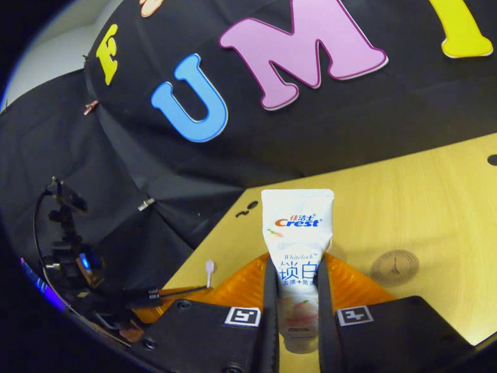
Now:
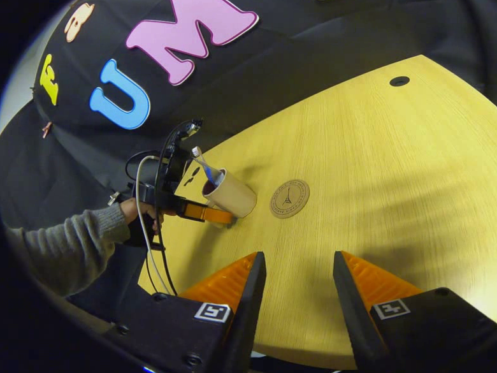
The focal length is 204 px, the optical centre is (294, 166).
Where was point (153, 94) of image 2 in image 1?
[233, 110]
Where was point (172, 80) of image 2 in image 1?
[266, 103]
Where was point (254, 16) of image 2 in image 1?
[383, 57]
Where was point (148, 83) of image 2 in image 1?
[231, 96]
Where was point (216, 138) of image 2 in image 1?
[282, 175]
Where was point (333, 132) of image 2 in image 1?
[441, 205]
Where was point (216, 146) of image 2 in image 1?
[279, 184]
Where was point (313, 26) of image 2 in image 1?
[433, 85]
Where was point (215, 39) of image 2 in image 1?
[333, 70]
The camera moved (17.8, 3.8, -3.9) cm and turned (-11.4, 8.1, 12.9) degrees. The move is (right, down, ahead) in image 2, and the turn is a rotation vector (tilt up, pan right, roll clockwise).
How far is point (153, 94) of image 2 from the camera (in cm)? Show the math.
Match in image 1: (233, 110)
Lens distortion: too large to triangulate
Depth ≈ 55.2 cm
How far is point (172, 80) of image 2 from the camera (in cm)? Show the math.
Match in image 1: (266, 103)
Lens distortion: too large to triangulate
Depth ≈ 52.3 cm
